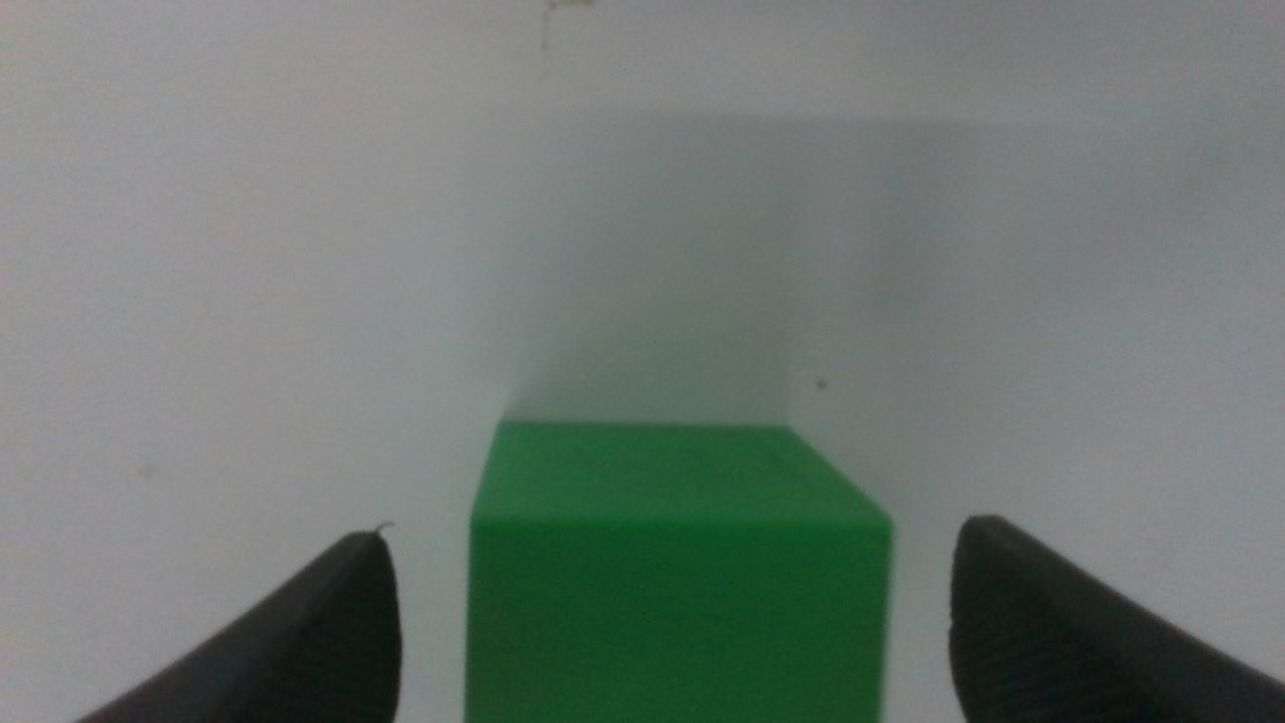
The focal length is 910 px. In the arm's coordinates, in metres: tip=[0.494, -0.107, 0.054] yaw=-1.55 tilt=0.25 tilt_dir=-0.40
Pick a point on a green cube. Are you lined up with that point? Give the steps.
Green cube: at (679, 573)
Going straight down, the gripper lands at: (681, 584)
Error right in the picture ≈ -0.001 m
Error up in the picture ≈ 0.004 m
Picture right, in the arm's axes = (cos(yaw), sin(yaw)) = (cos(-1.55), sin(-1.55)) = (0.021, -1.000)
Picture up, in the arm's axes = (-sin(yaw), cos(yaw)) = (1.000, 0.021)
Move = error right × picture right + error up × picture up = -0.001 × (0.021, -1.000) + 0.004 × (1.000, 0.021) = (0.004, 0.001) m
Target = tip + move = (0.494, -0.107) + (0.004, 0.001) = (0.498, -0.106) m
Distance to move = √(0.004² + 0.001²) = 0.004 m
Lined up (within 0.02 m)? 0.004 < 0.02, so yes
